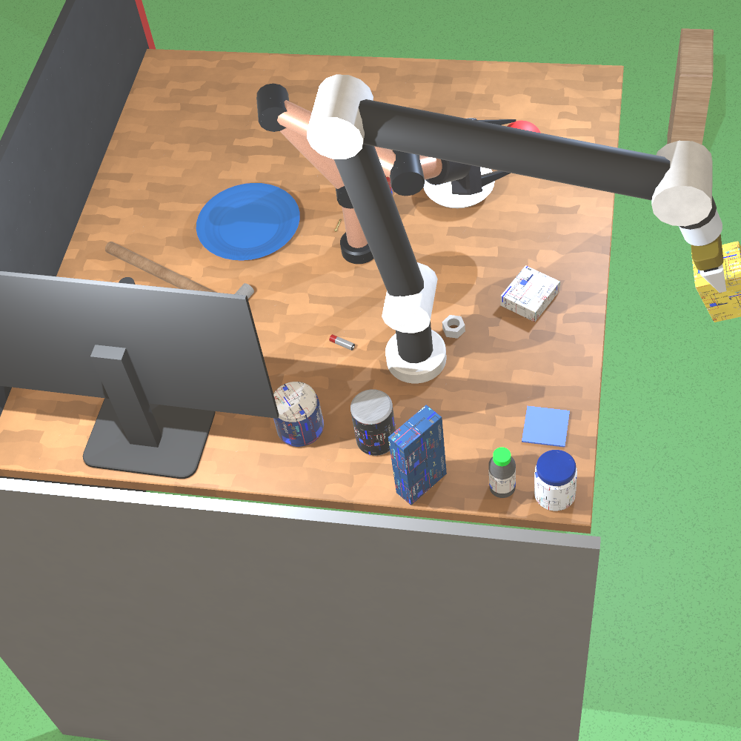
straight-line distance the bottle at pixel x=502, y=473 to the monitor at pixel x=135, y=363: 0.65 metres
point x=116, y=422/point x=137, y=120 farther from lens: Point x=137, y=120
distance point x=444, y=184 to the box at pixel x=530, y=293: 0.37 metres
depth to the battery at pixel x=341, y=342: 2.42 metres
